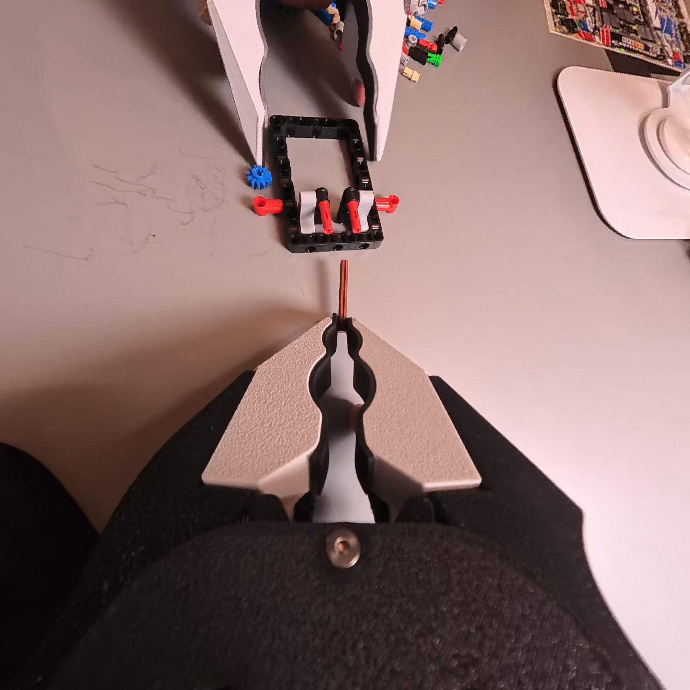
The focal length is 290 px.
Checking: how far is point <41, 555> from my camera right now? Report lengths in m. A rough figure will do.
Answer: 0.10 m
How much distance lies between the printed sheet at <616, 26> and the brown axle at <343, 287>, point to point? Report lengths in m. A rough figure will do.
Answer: 0.42 m
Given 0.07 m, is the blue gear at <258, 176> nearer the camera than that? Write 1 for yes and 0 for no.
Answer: 0
